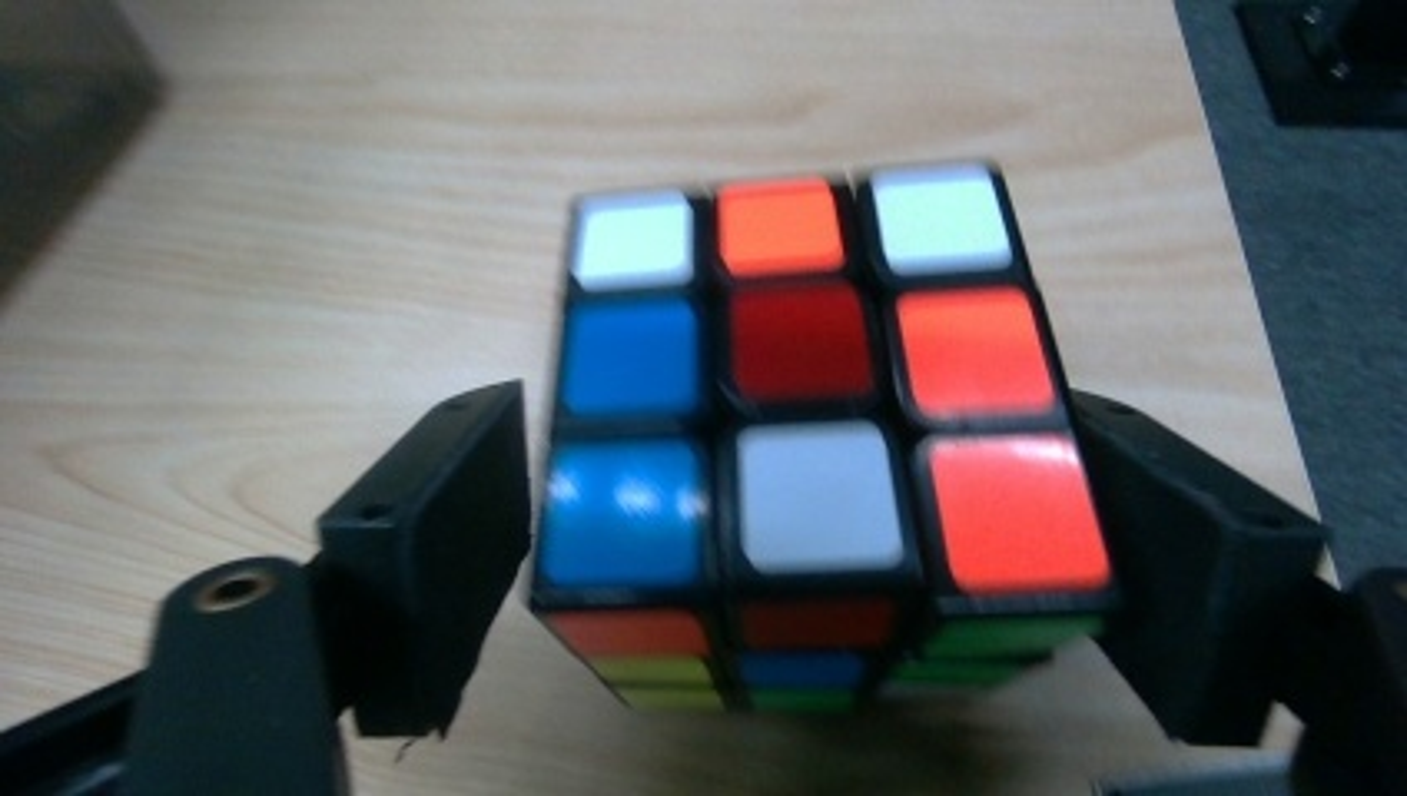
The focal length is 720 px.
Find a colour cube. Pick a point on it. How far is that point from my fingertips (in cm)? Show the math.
Where the fingertips would meet: at (759, 439), depth ≈ 11.2 cm
Colour cube: at (824, 538), depth ≈ 7.3 cm
Forward = object depth - fingertip depth = 7.3 - 11.2 = -3.9 cm
Right of the fingertips ≈ 0.4 cm
Down from the fingertips ≈ 0.8 cm
Straight-line distance = sqrt(forward^2 + right^2 + down^2) = sqrt((-3.9)^2 + 0.4^2 + 0.8^2) = 4.0 cm
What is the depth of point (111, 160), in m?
0.20
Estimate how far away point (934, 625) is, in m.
0.08
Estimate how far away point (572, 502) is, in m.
0.07
